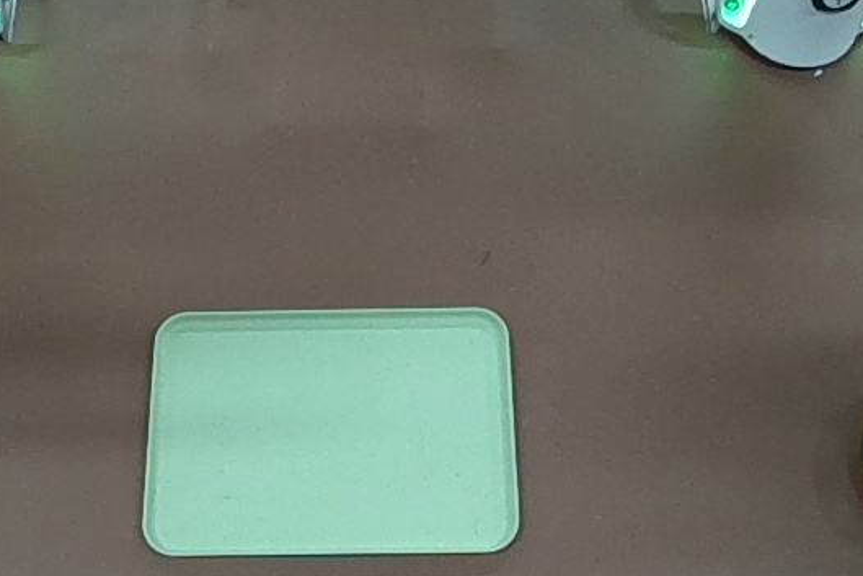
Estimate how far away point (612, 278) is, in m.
1.190
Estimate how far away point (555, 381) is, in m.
1.149
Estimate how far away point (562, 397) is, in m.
1.144
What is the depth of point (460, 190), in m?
1.235
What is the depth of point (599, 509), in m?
1.098
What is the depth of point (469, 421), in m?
1.134
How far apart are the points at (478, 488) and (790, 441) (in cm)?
33.0
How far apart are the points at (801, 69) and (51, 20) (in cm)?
91.3
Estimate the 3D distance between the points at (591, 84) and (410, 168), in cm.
24.9
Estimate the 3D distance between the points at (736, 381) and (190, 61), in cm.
74.0
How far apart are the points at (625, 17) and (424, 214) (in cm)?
37.3
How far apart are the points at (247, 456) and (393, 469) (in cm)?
15.4
